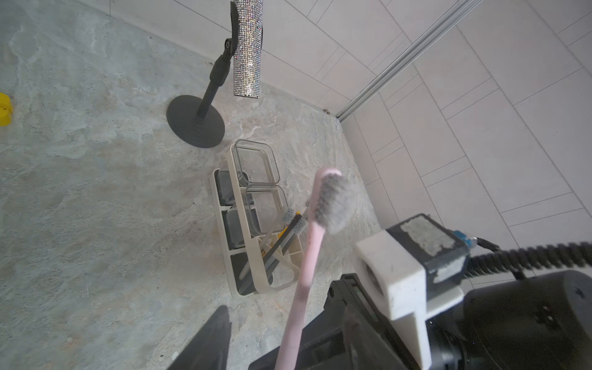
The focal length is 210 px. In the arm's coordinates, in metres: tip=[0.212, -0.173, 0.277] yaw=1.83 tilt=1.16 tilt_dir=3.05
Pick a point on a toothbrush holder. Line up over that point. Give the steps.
Toothbrush holder: pixel (220, 220)
Spot straight below the gripper: (165, 328)
Error right in the picture ~ 0.042 m
Error up in the picture ~ 0.152 m
Picture right, in the arm's axes = (cos(yaw), sin(yaw)) = (cos(1.83), sin(1.83)) = (-0.256, 0.967)
Picture up, in the arm's axes = (-sin(yaw), cos(yaw)) = (-0.967, -0.256)
Move = error right * picture right + error up * picture up = 0.042 * (-0.256, 0.967) + 0.152 * (-0.967, -0.256) = (-0.158, 0.002) m
New position = tip + move = (0.212, -0.173) + (-0.158, 0.002) = (0.054, -0.171) m
Length of the move = sqrt((-0.158)**2 + 0.002**2) = 0.158 m
Already lined up (within 0.02 m)? 0.158 >= 0.02, so no
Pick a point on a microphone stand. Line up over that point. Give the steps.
Microphone stand: pixel (195, 121)
Spot straight below the gripper: (165, 328)
Error right in the picture ~ -0.043 m (measured parallel to the ground, though from here the point appears right of the landing spot)
Error up in the picture ~ 0.326 m
Picture right, in the arm's axes = (cos(yaw), sin(yaw)) = (cos(1.83), sin(1.83)) = (-0.256, 0.967)
Picture up, in the arm's axes = (-sin(yaw), cos(yaw)) = (-0.967, -0.256)
Move = error right * picture right + error up * picture up = -0.043 * (-0.256, 0.967) + 0.326 * (-0.967, -0.256) = (-0.304, -0.125) m
New position = tip + move = (0.212, -0.173) + (-0.304, -0.125) = (-0.092, -0.298) m
Length of the move = sqrt((-0.304)**2 + (-0.125)**2) = 0.329 m
Already lined up (within 0.02 m)? 0.329 >= 0.02, so no
